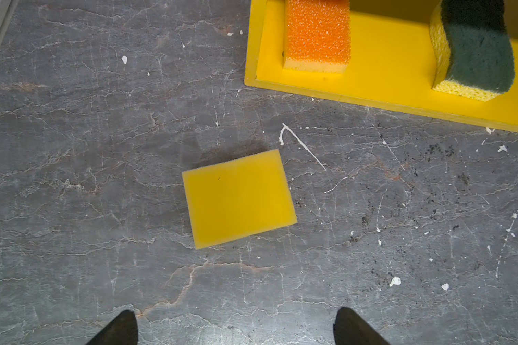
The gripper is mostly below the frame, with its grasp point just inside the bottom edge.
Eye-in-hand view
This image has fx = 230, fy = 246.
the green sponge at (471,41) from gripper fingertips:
14.2 inches.
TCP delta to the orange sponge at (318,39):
Right 3.6 inches, then up 4.6 inches, then forward 9.1 inches.
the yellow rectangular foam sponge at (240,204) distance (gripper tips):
5.1 inches.
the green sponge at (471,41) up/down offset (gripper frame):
Up 4.5 inches.
